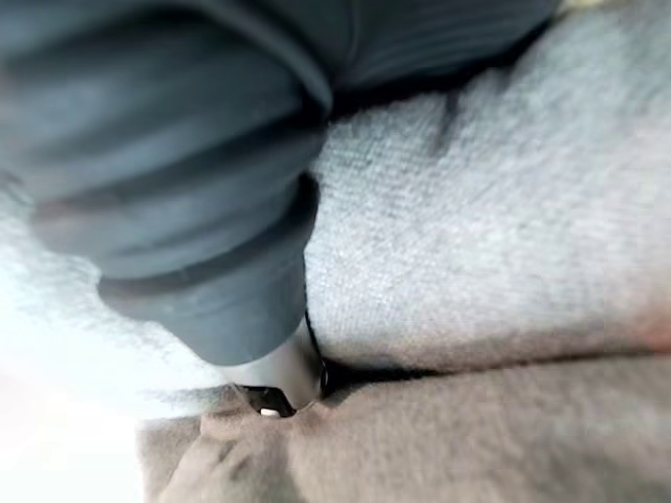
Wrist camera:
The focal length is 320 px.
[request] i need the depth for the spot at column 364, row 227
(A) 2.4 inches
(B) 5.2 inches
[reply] A
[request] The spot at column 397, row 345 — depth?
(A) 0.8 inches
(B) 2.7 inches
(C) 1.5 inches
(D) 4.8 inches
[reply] B
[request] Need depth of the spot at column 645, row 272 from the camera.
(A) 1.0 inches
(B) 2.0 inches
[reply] B
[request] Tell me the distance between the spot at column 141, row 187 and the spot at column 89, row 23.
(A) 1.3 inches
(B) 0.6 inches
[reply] B
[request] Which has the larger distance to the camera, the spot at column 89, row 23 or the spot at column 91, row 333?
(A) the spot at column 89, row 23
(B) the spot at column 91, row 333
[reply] B
